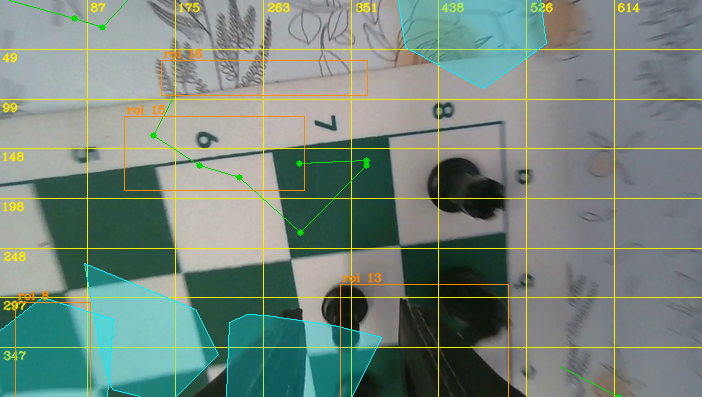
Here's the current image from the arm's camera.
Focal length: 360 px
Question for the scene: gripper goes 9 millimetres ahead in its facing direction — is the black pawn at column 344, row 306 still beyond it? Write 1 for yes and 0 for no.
1

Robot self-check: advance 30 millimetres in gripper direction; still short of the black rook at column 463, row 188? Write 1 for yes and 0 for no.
0

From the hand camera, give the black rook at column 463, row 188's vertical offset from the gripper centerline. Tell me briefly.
I'd say 34 millimetres up.

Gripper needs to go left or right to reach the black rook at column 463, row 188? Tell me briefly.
Right, that's it.

